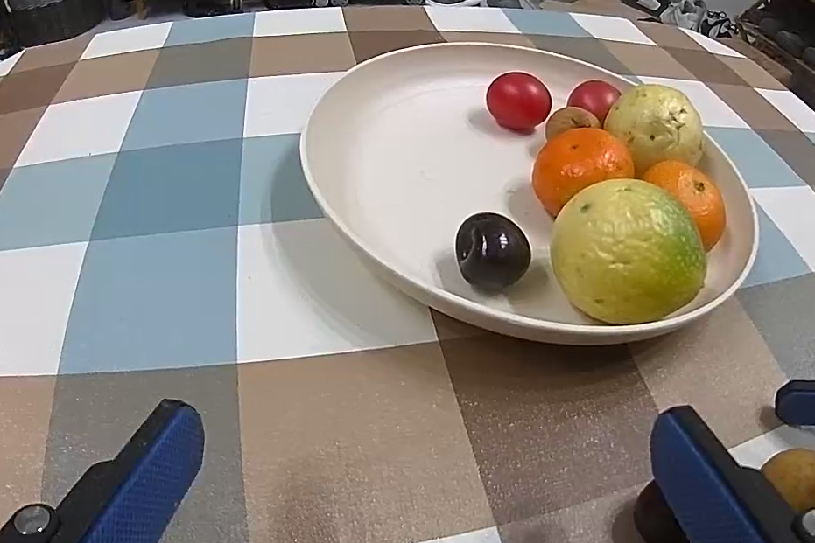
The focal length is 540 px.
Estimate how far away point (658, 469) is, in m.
0.10
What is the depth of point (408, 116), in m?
0.26
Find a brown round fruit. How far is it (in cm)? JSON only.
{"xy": [565, 114], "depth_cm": 23.9}
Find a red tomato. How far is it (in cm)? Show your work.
Pixel: (516, 98)
Edges: (496, 78), (540, 123)
Size in the image = √((540 - 496)² + (123 - 78)²) = 63 px
Real size ≈ 3.1 cm
Depth = focal length × real size / size in the image = 540 × 3.1 / 63 = 26.6 cm
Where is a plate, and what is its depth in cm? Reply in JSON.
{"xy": [404, 153], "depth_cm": 24.1}
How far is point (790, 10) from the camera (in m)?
1.33
